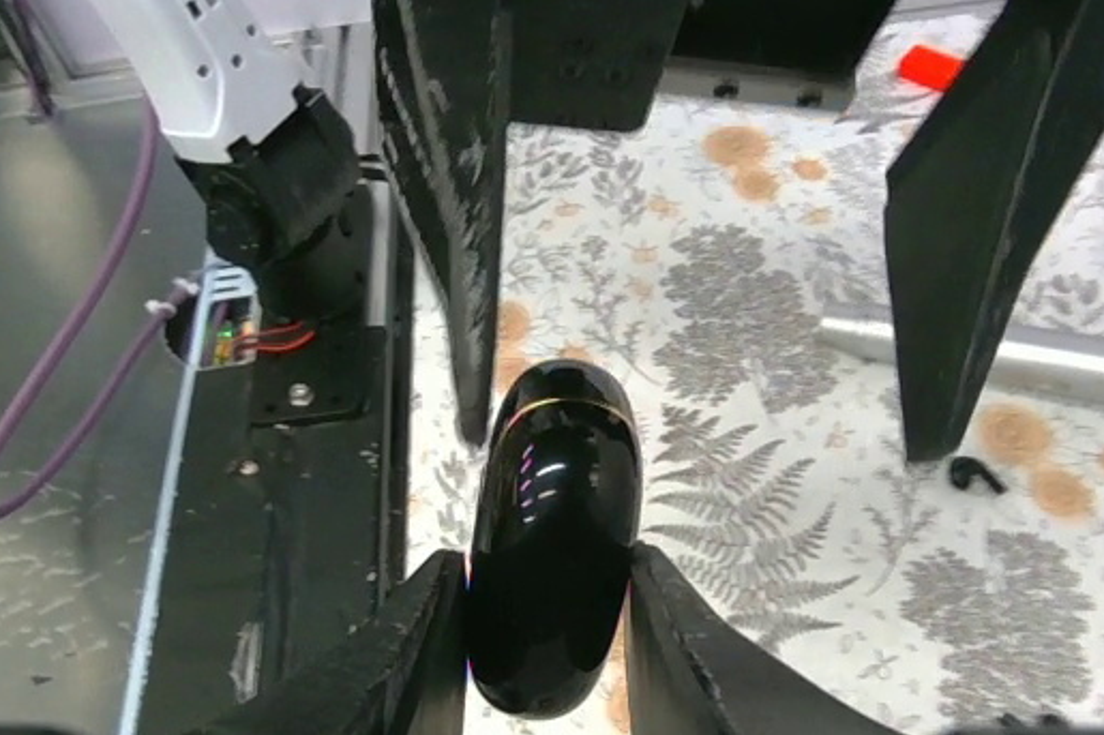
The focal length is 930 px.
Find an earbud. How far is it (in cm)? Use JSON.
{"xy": [564, 459], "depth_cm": 12.7}
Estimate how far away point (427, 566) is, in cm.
13.1
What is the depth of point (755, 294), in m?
0.58
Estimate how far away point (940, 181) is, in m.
0.19
